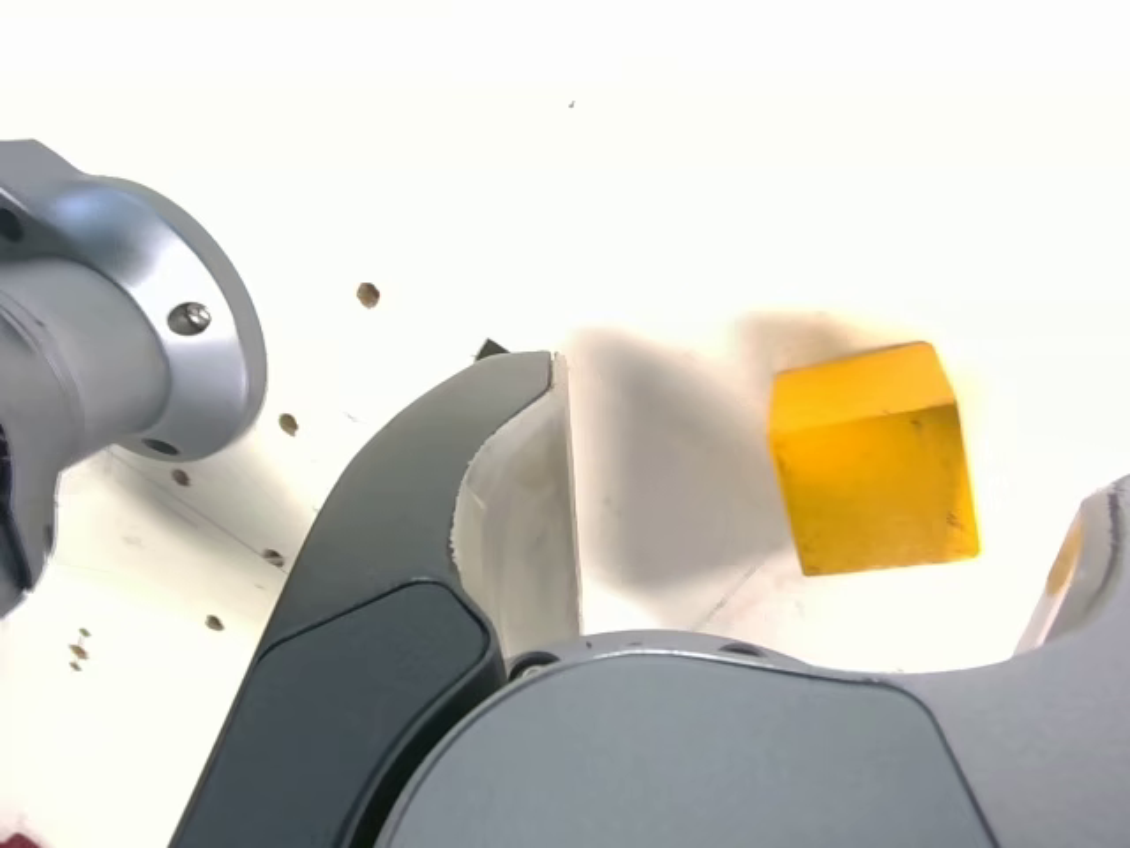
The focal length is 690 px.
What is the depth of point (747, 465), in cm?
20.8
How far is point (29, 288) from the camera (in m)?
0.201
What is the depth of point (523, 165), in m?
0.189
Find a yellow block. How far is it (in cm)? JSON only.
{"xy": [866, 428], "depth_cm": 15.3}
